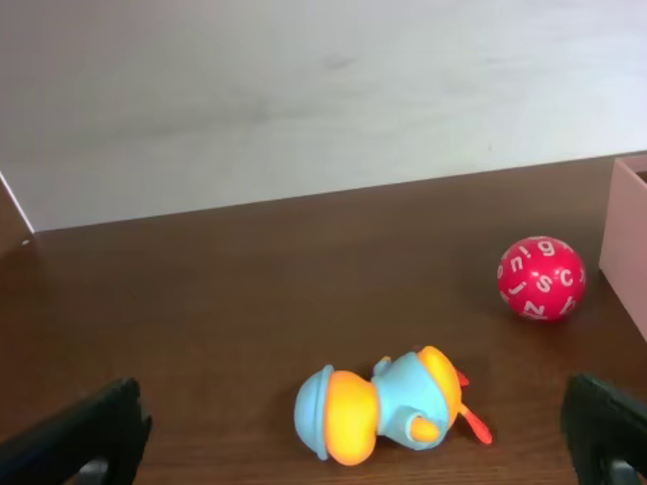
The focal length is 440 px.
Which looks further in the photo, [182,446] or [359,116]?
[359,116]

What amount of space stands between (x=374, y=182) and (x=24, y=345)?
1.474ft

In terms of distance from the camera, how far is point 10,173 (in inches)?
27.47

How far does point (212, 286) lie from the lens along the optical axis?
0.477 meters

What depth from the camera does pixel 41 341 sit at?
17.82 inches

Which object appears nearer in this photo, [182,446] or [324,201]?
[182,446]

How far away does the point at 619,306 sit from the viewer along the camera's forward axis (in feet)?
1.065

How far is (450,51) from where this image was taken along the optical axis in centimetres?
53.5

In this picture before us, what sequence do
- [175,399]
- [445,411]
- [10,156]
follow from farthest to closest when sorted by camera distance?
[10,156] → [175,399] → [445,411]

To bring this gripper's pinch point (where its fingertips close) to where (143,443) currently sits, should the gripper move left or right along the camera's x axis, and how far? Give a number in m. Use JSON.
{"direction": "left", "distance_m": 0.046}

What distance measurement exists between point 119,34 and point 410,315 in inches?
20.25

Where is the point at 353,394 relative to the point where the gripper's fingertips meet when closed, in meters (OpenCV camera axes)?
(0.011, 0.054, 0.157)

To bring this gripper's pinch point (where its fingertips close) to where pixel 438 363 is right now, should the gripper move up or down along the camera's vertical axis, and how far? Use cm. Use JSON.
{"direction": "down", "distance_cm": 4.1}

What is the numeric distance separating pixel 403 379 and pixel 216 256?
0.335 metres

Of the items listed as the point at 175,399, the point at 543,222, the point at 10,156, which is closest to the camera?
the point at 175,399

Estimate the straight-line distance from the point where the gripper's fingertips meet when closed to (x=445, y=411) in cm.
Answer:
17.5

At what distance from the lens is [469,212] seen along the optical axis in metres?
0.507

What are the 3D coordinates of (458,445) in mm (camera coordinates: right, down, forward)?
(82, 123, 258)

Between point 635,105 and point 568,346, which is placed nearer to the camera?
point 568,346

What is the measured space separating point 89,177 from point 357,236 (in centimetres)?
43.6

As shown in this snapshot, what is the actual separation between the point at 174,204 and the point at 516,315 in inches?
20.74

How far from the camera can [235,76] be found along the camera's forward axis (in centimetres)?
58.4

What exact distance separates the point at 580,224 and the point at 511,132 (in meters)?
0.189

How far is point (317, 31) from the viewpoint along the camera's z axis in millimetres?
545

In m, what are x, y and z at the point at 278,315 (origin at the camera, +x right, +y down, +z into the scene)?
(-0.041, 0.068, 0.408)

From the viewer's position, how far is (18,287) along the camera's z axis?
0.571 m

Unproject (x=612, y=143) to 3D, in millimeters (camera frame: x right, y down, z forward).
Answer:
(394, -135, 562)
